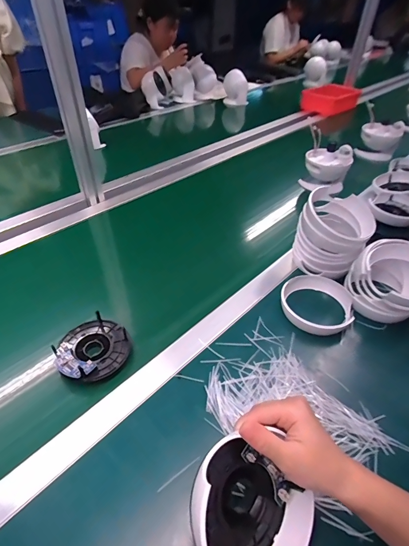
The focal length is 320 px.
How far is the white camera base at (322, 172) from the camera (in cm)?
85.7
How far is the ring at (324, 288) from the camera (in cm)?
52.2
